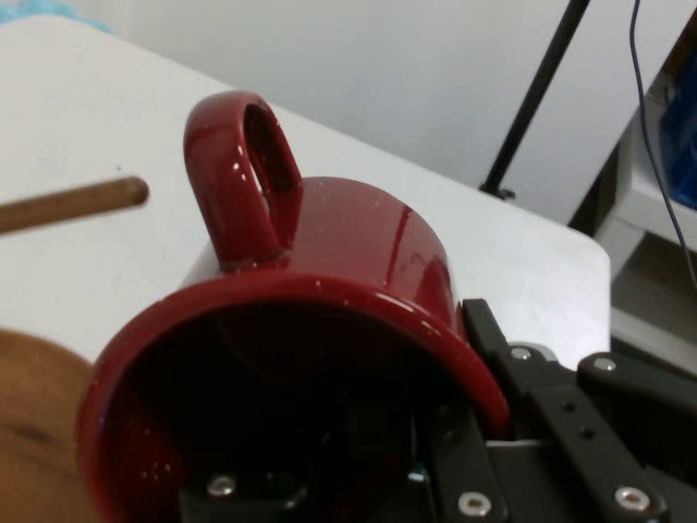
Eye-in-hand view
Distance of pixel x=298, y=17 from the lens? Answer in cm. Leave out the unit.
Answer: 95.5
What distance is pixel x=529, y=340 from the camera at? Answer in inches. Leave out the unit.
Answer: 18.1
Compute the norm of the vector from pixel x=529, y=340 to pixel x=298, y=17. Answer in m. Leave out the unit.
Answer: 0.670
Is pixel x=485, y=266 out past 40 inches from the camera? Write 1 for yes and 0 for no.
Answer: 0
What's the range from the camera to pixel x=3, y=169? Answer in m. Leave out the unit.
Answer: 0.445
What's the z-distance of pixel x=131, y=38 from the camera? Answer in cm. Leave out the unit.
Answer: 105.4
